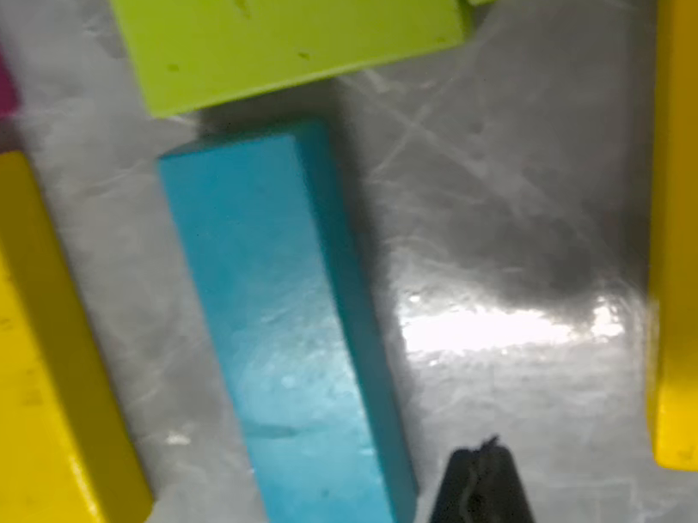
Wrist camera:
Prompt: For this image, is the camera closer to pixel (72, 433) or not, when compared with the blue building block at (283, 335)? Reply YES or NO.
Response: NO

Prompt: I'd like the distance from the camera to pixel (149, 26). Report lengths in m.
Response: 0.105 meters

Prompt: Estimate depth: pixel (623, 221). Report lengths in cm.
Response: 10.7 centimeters

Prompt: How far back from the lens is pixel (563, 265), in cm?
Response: 11.4 centimeters

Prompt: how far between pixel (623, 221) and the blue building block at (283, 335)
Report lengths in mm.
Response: 70 millimeters

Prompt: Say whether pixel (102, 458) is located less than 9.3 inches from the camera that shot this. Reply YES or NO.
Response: YES

